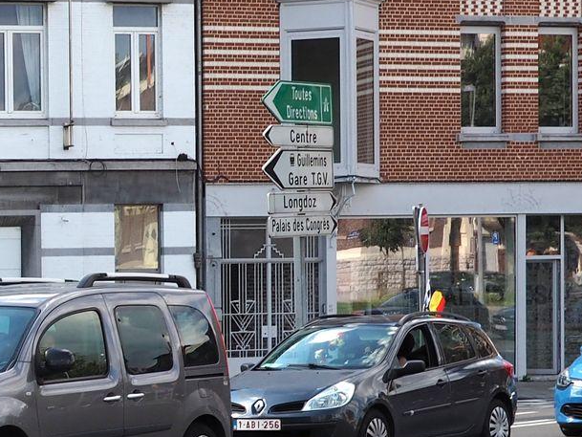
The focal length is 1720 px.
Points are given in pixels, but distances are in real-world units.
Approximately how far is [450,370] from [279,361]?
1.77m

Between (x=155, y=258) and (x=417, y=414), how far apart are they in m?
13.1

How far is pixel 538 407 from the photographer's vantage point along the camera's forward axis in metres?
26.9

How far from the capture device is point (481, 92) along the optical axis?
32170mm

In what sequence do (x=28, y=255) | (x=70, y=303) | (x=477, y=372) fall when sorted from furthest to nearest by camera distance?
(x=28, y=255)
(x=477, y=372)
(x=70, y=303)

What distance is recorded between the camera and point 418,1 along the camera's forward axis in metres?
31.5

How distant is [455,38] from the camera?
1251 inches

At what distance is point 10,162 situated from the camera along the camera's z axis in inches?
1123

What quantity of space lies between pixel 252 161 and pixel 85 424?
712 inches

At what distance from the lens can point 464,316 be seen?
106ft

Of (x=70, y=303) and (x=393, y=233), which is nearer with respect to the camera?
(x=70, y=303)

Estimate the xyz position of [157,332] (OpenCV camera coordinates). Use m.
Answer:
(-1.07, 0.91, 13.65)

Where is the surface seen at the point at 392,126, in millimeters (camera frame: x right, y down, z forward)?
(1838, -1664, 31265)

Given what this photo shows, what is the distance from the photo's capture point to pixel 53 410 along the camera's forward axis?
12409 millimetres

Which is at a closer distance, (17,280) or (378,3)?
(17,280)

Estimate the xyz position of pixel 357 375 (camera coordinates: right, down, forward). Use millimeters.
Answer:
(643, 1507, 16488)

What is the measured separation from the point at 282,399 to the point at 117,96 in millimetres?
13891

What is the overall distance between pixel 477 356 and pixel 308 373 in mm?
2432

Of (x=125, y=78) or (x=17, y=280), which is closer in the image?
(x=17, y=280)

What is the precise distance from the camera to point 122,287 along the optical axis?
13606 mm

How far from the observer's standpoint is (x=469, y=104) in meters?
32.1

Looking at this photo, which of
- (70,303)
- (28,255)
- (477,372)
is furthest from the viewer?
(28,255)

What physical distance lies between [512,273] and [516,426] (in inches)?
359
